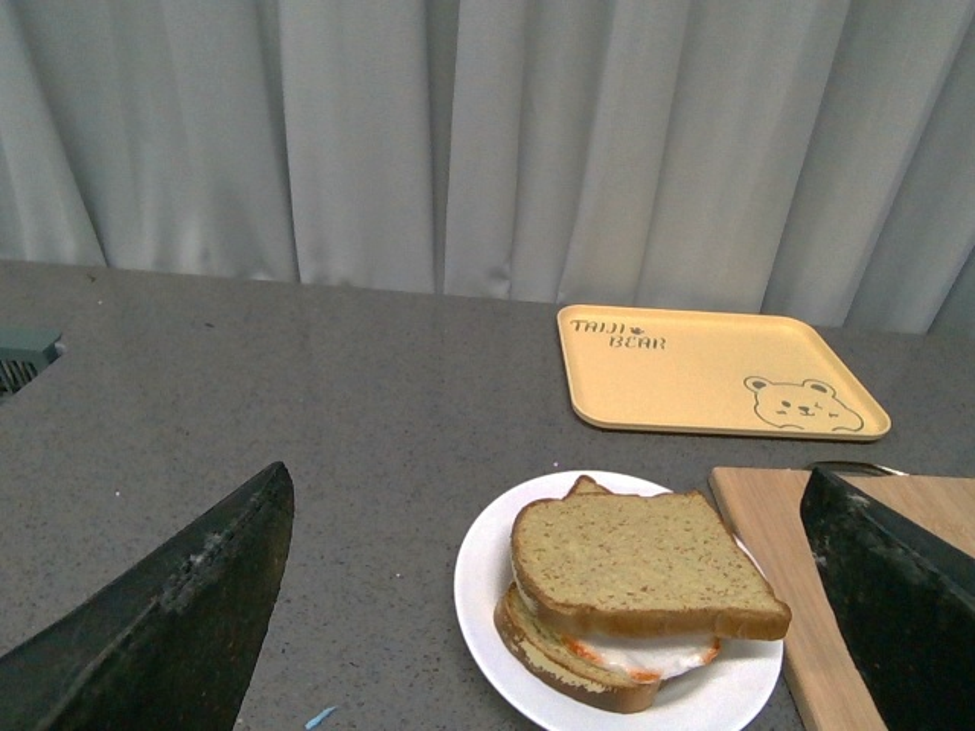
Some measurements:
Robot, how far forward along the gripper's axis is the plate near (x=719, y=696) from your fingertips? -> Approx. 120 mm
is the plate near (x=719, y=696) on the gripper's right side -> Yes
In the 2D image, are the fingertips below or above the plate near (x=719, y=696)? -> Above
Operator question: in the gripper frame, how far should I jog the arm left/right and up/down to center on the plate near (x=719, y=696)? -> 119 mm to the right, 248 mm down
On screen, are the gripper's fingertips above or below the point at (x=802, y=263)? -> Below
